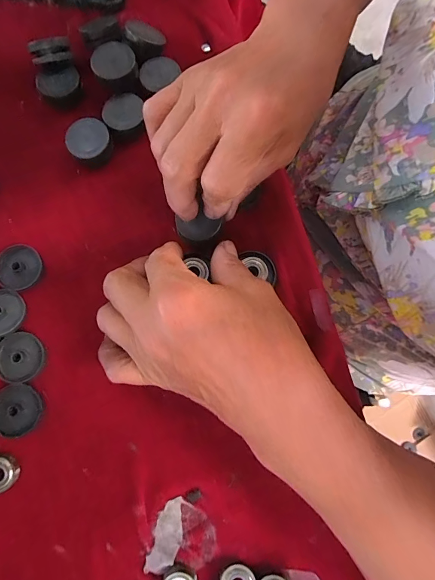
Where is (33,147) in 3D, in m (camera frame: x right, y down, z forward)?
(-0.144, -0.111, 0.252)

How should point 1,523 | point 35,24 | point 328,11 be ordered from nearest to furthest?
point 328,11
point 1,523
point 35,24

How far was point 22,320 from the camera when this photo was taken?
23.1 centimetres

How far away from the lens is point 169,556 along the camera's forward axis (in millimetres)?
212

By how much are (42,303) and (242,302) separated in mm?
155

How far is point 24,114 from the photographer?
259mm

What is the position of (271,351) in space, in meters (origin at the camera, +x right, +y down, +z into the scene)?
(0.024, 0.027, 0.153)

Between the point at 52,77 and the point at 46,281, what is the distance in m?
0.162

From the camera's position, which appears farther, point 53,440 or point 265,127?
point 53,440

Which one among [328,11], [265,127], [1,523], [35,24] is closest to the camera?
[265,127]

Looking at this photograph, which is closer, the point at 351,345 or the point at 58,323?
the point at 58,323

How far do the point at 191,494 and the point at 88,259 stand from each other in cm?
17.5

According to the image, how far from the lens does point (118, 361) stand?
0.199 m

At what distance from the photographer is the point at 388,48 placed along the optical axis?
0.235 meters

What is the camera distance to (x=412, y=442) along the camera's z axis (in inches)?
34.28

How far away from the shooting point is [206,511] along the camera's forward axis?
0.220 metres

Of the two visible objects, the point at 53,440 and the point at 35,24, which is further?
the point at 35,24

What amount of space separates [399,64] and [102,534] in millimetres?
365

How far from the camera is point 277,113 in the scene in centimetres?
16.8

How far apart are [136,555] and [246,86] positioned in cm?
28.1

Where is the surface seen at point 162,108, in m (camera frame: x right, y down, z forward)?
(-0.032, -0.107, 0.192)

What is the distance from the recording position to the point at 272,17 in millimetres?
197

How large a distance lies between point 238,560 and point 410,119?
0.299 meters
